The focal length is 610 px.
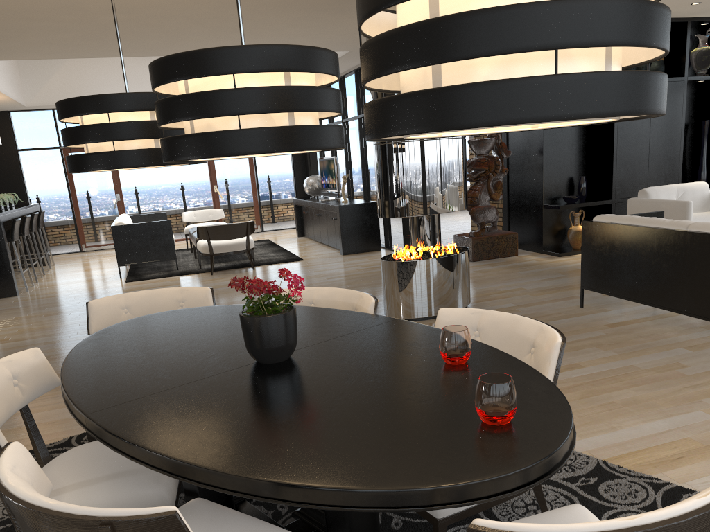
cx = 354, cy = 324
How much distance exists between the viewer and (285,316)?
6.31 feet

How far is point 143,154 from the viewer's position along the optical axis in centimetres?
225

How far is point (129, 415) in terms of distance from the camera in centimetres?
164

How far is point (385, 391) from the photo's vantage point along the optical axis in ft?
5.47

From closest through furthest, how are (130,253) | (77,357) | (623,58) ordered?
(623,58) < (77,357) < (130,253)

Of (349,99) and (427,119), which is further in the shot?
(349,99)

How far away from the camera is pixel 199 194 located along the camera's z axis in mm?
14522

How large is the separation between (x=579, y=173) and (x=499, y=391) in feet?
24.0

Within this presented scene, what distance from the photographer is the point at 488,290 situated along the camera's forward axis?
618 centimetres

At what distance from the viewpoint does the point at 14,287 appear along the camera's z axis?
7.93m

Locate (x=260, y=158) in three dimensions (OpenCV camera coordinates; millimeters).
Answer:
(-2012, -3539, 13011)

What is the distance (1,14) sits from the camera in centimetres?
498

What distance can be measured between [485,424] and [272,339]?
30.6 inches

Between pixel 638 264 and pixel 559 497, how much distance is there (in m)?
2.71

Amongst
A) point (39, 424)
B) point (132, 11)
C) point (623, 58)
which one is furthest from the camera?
point (132, 11)

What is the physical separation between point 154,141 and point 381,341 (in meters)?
1.16

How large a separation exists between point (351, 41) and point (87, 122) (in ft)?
18.7

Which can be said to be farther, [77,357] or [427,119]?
[77,357]

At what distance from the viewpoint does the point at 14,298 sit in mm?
7841

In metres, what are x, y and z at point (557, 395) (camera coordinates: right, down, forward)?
(0.51, 0.18, 1.55)

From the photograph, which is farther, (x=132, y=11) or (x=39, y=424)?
(x=132, y=11)

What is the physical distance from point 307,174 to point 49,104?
198 inches

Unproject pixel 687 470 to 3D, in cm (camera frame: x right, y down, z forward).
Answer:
(142, 62, 261)
